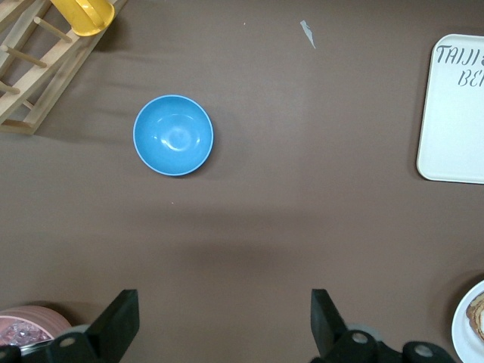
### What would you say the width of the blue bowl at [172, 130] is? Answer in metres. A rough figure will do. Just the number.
0.13

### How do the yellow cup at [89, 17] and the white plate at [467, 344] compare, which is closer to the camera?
yellow cup

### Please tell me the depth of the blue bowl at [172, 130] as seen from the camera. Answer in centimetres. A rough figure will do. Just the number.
53

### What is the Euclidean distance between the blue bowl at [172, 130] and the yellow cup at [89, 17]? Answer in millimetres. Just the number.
205

